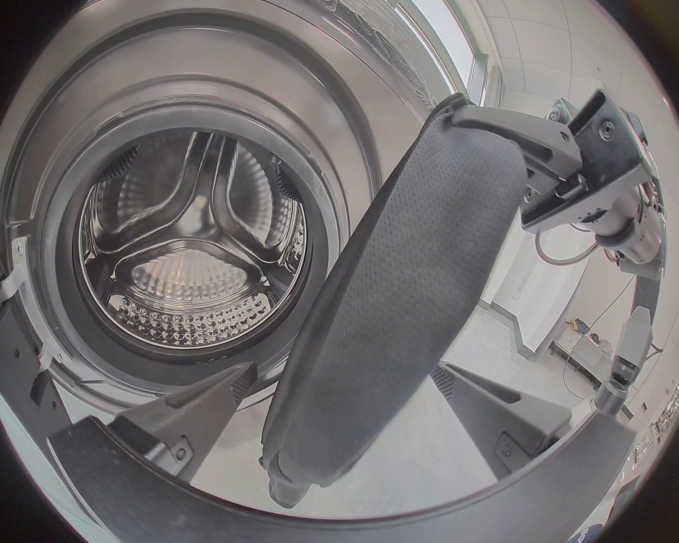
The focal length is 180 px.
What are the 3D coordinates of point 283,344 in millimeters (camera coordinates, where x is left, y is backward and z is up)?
(80, -247, -106)

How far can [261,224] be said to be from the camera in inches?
17.80

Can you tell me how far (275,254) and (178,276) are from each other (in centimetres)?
26.4

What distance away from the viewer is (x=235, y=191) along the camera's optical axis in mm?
356

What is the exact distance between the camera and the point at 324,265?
0.23 m

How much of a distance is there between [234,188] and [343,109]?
0.32m

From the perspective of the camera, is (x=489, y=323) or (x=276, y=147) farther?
(x=489, y=323)

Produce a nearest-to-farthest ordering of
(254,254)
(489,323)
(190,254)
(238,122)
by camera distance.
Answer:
(238,122) < (190,254) < (254,254) < (489,323)

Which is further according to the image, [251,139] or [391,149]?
[391,149]

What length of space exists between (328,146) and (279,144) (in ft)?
0.17

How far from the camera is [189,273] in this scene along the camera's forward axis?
36.3 centimetres

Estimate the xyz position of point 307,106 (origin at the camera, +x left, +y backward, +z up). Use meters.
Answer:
(0.025, -0.117, 0.135)

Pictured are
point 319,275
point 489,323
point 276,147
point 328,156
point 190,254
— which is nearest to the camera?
point 276,147

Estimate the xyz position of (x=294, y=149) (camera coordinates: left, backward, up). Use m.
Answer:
(0.036, -0.128, 0.097)

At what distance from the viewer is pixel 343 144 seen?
0.510ft

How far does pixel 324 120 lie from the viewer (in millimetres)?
132

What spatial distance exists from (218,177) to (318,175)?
290 mm

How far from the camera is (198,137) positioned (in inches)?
9.73

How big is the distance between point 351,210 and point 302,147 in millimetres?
94

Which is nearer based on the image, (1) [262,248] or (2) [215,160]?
(2) [215,160]

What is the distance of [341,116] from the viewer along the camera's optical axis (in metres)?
0.14

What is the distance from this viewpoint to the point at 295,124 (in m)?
0.12

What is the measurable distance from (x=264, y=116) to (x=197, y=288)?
0.45 m
